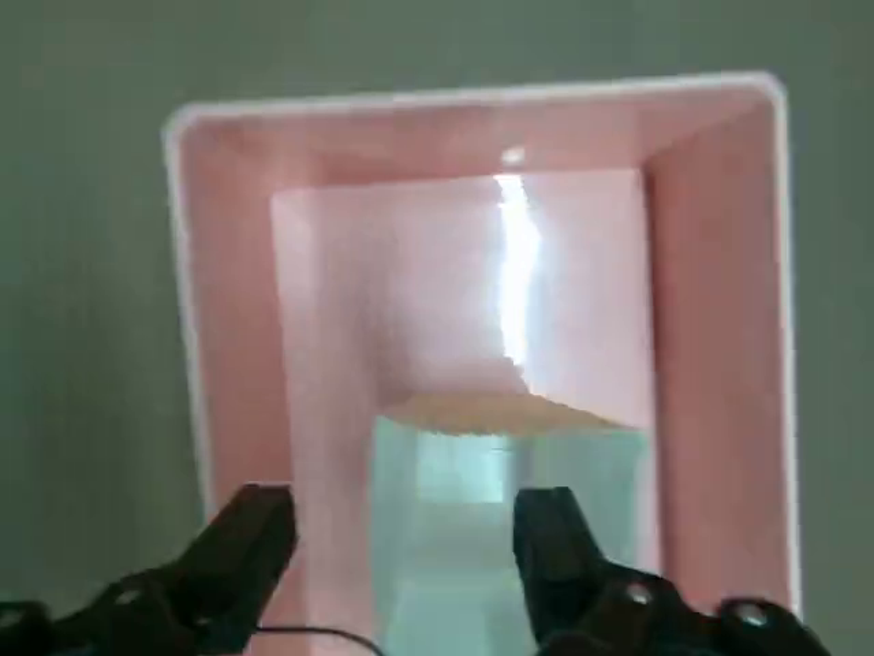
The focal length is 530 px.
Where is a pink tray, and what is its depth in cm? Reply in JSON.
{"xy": [578, 242], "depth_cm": 30.4}
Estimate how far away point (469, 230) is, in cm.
30.2
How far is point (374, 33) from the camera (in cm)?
29.5
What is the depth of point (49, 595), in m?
0.307
